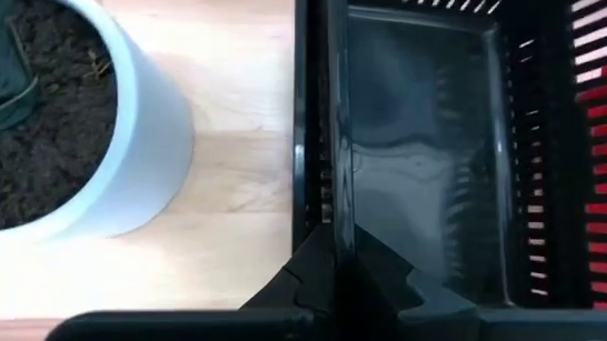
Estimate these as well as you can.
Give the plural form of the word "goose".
Geese
Am I right that point (382, 252) is closer to the camera than point (551, 221), or not? Reply YES or NO.
YES
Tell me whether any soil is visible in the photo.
Yes, there is dark soil visible.
Estimate the extra distance from the camera to point (460, 67) compared with point (395, 254). Answer in meters.
0.123 m
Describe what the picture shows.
A pale pot of dark soil sits on a light wooden surface beside a black slotted plastic basket, with dark gripper parts in the foreground.
Distance, point (551, 221) to point (382, 252) (meters)?
0.143 m
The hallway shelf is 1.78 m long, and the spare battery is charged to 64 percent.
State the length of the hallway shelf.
1.78 m
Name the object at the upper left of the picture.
It is a pale, round plant pot.
Give me the depth of the black basket at (431, 173). Answer in meters.
0.193 m
